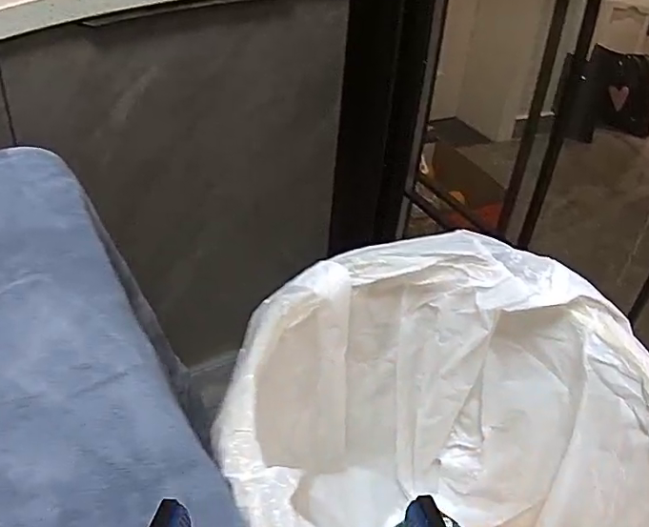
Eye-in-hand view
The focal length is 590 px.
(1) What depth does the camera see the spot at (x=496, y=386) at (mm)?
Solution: approximately 390 mm
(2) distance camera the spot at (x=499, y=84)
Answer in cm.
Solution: approximately 74.1 cm
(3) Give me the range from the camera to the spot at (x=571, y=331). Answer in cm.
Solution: approximately 33.8 cm
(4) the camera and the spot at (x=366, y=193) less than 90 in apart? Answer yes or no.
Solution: yes
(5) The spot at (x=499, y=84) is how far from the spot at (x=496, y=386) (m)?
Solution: approximately 0.493 m
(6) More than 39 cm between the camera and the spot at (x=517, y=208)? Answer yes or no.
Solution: yes
